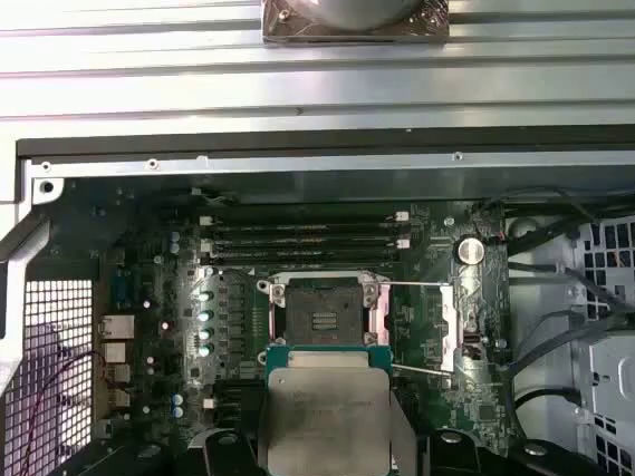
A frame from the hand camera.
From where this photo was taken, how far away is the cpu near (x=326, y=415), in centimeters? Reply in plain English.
The cpu near (x=326, y=415) lies at roughly 15.3 centimeters from the camera.

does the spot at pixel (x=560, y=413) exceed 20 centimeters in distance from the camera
Yep.

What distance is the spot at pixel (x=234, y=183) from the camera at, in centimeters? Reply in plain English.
The spot at pixel (x=234, y=183) lies at roughly 28.4 centimeters from the camera.

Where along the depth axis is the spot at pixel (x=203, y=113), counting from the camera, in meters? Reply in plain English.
From the lens, the spot at pixel (x=203, y=113) is about 0.377 meters away.

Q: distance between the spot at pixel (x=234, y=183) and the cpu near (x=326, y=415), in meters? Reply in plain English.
The Euclidean distance from the spot at pixel (x=234, y=183) to the cpu near (x=326, y=415) measures 0.172 meters.

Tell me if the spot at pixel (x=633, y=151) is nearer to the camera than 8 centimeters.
Nope.

